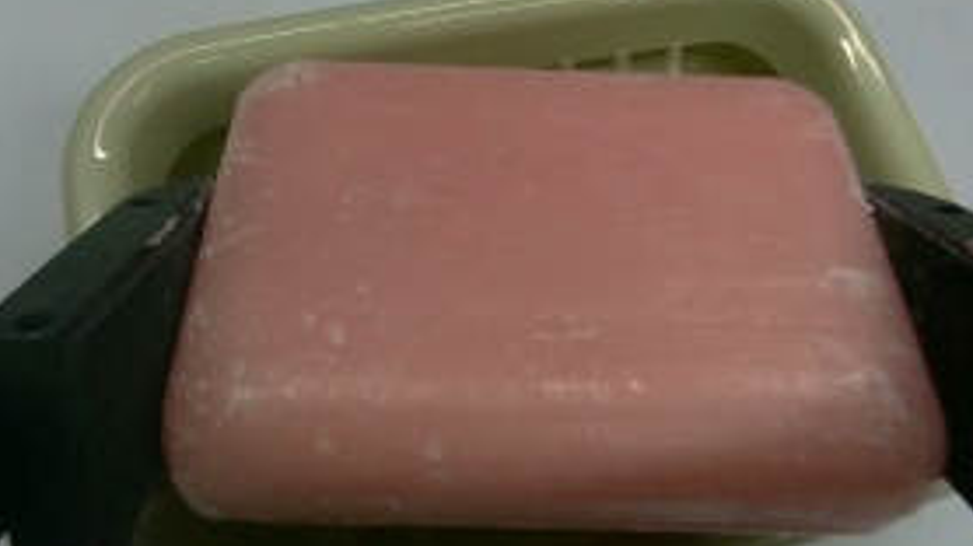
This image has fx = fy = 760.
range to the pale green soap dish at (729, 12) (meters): 0.13
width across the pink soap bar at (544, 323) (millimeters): 45
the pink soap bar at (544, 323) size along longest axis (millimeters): 69
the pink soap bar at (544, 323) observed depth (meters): 0.07
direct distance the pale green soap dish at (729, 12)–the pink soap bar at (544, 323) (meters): 0.08
